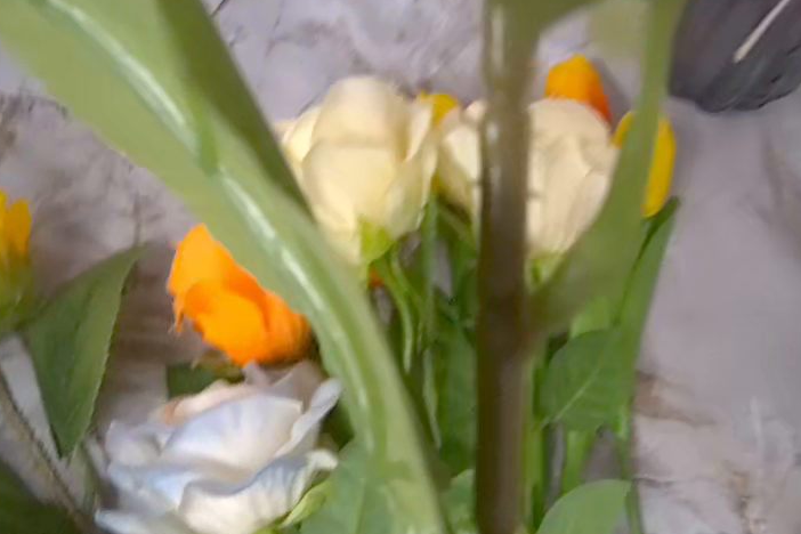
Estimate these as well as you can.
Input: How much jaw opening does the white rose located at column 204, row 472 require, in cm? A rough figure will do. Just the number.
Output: 5
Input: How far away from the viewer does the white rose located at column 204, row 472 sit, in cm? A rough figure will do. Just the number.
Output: 26
